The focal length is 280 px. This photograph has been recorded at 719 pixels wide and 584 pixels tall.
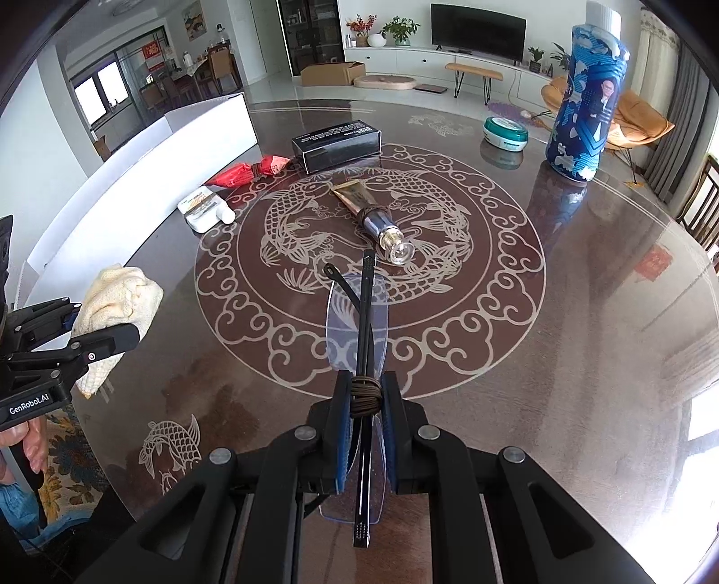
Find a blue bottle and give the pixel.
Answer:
(584,103)

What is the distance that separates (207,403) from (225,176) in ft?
0.899

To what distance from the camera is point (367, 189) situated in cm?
28.4

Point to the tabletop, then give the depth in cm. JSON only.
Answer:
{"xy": [584, 315], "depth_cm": 18.7}

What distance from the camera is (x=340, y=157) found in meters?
0.306

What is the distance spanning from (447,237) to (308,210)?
145mm

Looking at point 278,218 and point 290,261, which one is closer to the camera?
point 290,261

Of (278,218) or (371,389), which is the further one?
(278,218)

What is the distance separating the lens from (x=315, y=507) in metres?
0.137

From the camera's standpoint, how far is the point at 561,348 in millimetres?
176

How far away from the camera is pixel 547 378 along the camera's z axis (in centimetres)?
16.6

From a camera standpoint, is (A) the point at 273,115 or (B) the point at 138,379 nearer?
(B) the point at 138,379

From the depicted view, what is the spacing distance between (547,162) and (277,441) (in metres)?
0.472

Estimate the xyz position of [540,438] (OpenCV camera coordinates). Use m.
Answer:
(0.120, 0.089, 0.146)

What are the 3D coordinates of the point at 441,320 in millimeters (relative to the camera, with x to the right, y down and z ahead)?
(56, 9, 198)

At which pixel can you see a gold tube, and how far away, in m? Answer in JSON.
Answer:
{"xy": [373, 211], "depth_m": 0.230}

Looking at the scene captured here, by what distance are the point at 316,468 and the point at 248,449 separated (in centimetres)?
12.7

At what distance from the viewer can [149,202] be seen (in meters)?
0.271

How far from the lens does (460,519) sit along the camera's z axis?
0.146ft

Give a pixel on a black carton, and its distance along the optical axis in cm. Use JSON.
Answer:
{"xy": [337, 144], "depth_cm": 28.9}

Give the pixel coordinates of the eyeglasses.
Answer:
[369, 265]

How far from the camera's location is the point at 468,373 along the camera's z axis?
0.579ft

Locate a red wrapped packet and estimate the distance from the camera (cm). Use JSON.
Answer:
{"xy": [247, 173], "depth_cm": 30.6}
